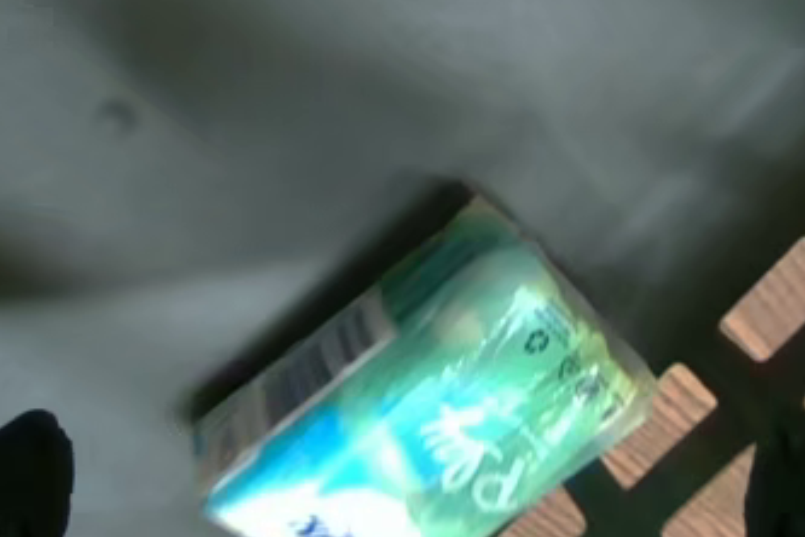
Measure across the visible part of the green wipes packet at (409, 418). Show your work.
True span ≈ 5.0 cm
Edges: (330, 319), (496, 526)
Apparent span = √((496 − 330)² + (526 − 319)²) = 265 px
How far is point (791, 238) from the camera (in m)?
0.160
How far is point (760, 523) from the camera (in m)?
0.076
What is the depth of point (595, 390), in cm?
13.8
